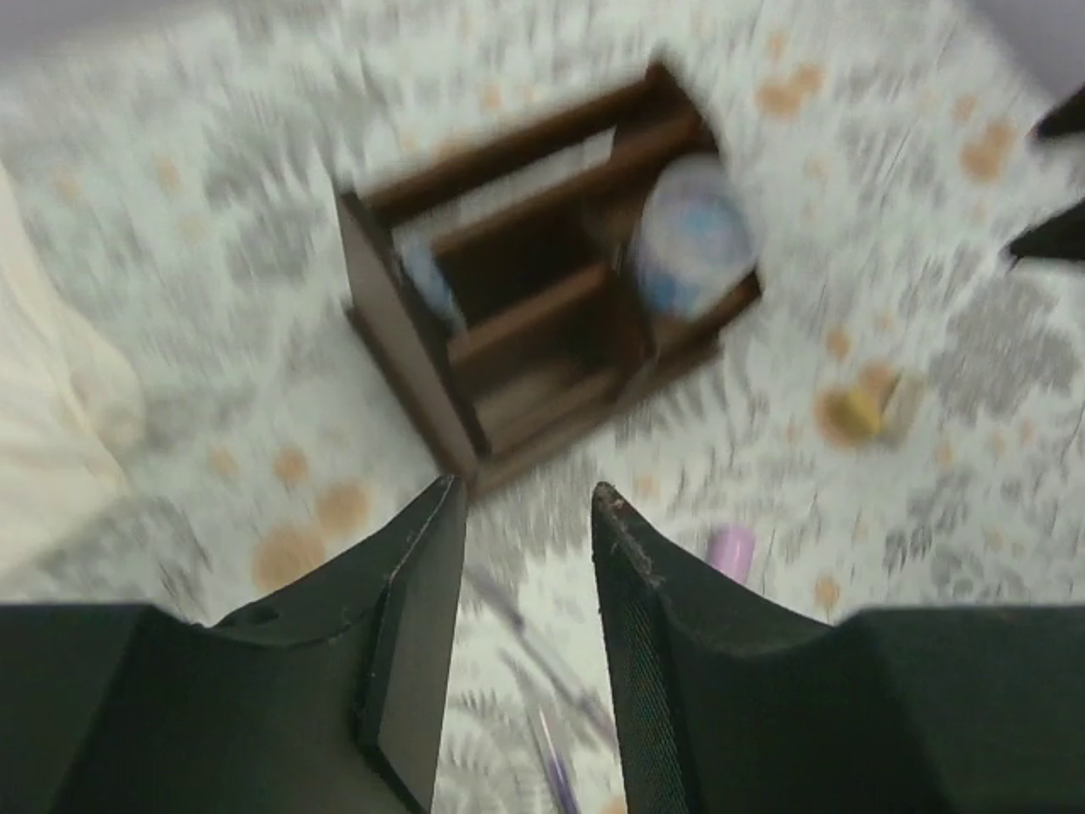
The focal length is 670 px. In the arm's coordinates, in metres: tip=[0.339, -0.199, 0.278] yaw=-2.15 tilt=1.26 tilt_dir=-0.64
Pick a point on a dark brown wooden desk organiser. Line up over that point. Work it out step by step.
Dark brown wooden desk organiser: at (560, 348)
Where the gripper would land: (449, 605)
Offset right in the image ≈ 0.058 m
Offset up in the image ≈ 0.149 m
Image right, in the arm's axes = (cos(yaw), sin(yaw)) = (cos(-2.15), sin(-2.15)) = (-0.547, -0.837)
Image up, in the arm's axes = (-sin(yaw), cos(yaw)) = (0.837, -0.547)
Move = offset right * image right + offset up * image up = 0.058 * (-0.547, -0.837) + 0.149 * (0.837, -0.547) = (0.093, -0.130) m
New position = tip + move = (0.339, -0.199) + (0.093, -0.130) = (0.432, -0.329) m
Length of the move = sqrt(0.093^2 + (-0.130)^2) = 0.160 m
Lined up before the move (within 0.02 m)? 0.160 >= 0.02, so no
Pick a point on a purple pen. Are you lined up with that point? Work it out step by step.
Purple pen: at (563, 677)
Where the gripper would land: (449, 605)
Offset right in the image ≈ 0.066 m
Offset up in the image ≈ -0.038 m
Image right, in the arm's axes = (cos(yaw), sin(yaw)) = (cos(-2.15), sin(-2.15)) = (-0.547, -0.837)
Image up, in the arm's axes = (-sin(yaw), cos(yaw)) = (0.837, -0.547)
Move = offset right * image right + offset up * image up = 0.066 * (-0.547, -0.837) + (-0.038) * (0.837, -0.547) = (-0.068, -0.034) m
New position = tip + move = (0.339, -0.199) + (-0.068, -0.034) = (0.271, -0.233) m
Length of the move = sqrt((-0.068)^2 + (-0.034)^2) = 0.076 m
Lined up (within 0.02 m)? 0.076 >= 0.02, so no
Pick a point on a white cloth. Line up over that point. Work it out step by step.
White cloth: at (70, 389)
Where the gripper would land: (449, 605)
Offset right in the image ≈ -0.205 m
Offset up in the image ≈ 0.100 m
Image right, in the arm's axes = (cos(yaw), sin(yaw)) = (cos(-2.15), sin(-2.15)) = (-0.547, -0.837)
Image up, in the arm's axes = (-sin(yaw), cos(yaw)) = (0.837, -0.547)
Move = offset right * image right + offset up * image up = -0.205 * (-0.547, -0.837) + 0.100 * (0.837, -0.547) = (0.196, 0.117) m
New position = tip + move = (0.339, -0.199) + (0.196, 0.117) = (0.535, -0.082) m
Length of the move = sqrt(0.196^2 + 0.117^2) = 0.228 m
Lined up before the move (within 0.02 m)? 0.228 >= 0.02, so no
